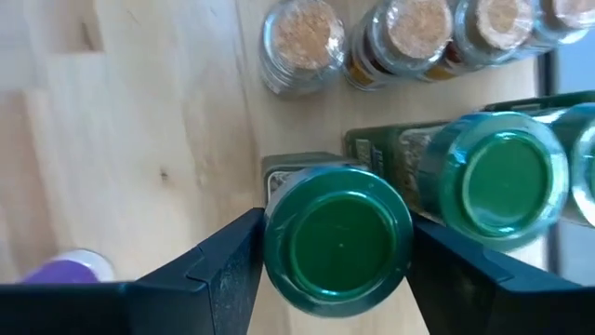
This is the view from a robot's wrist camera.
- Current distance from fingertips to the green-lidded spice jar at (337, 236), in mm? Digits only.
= 25
